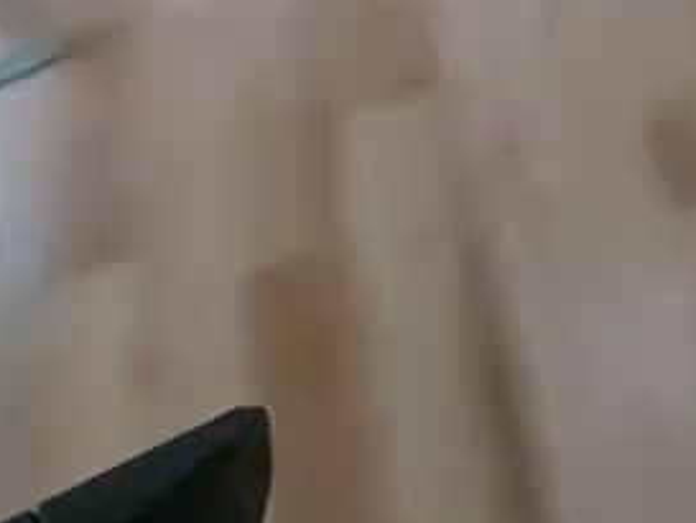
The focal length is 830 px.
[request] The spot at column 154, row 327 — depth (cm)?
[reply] 30.4 cm
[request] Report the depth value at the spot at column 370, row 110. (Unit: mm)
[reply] 306 mm
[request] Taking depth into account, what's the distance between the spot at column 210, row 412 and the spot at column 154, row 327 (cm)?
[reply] 4.2 cm
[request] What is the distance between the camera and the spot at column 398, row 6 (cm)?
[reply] 32.1 cm
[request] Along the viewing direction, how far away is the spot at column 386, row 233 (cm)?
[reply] 28.1 cm
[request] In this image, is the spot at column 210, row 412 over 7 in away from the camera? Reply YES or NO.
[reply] YES
